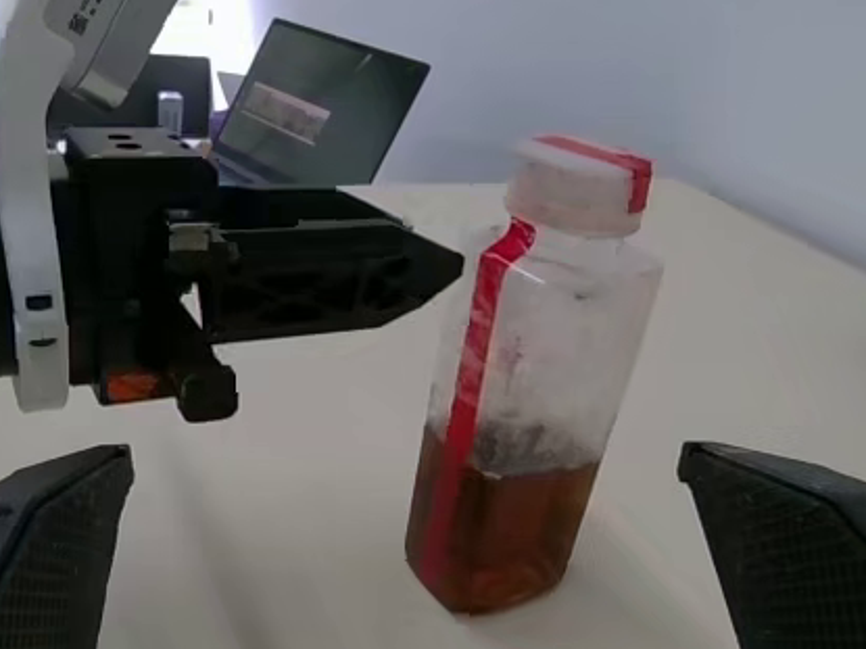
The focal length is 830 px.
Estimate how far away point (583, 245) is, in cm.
22.4
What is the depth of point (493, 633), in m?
0.28
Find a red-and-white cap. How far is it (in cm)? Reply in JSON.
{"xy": [583, 188], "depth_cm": 21.6}
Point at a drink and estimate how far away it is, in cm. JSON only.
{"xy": [514, 526], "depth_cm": 27.1}
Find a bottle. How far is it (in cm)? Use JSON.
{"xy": [551, 309], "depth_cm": 22.8}
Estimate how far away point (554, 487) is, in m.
0.27
